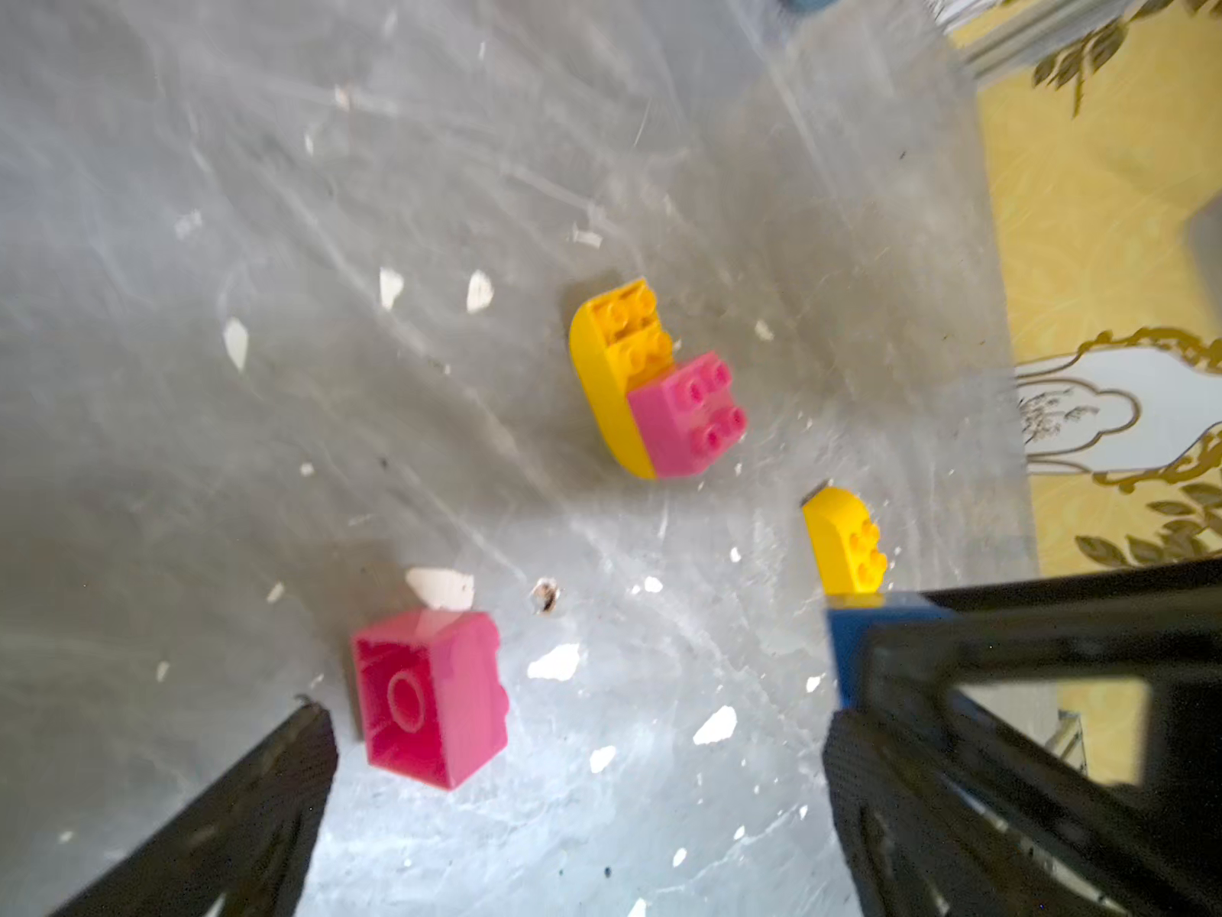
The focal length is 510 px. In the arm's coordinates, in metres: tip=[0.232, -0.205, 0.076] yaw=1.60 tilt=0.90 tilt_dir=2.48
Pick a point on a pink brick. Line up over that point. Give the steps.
Pink brick: pixel (687, 415)
Going straight down, the gripper lands at: (467, 685)
Gap right in the image ≈ 0.069 m
Gap up in the image ≈ 0.072 m
Image right, in the arm's axes = (cos(yaw), sin(yaw)) = (cos(1.60), sin(1.60)) = (-0.029, 1.000)
Image up, in the arm's axes = (-sin(yaw), cos(yaw)) = (-1.000, -0.029)
Move = gap right * image right + gap up * image up = 0.069 * (-0.029, 1.000) + 0.072 * (-1.000, -0.029) = (-0.074, 0.067) m
Target = tip + move = (0.232, -0.205) + (-0.074, 0.067) = (0.158, -0.138) m
Distance to move = sqrt((-0.074)^2 + 0.067^2) = 0.100 m
Lined up before the move (within 0.02 m)? 0.100 >= 0.02, so no
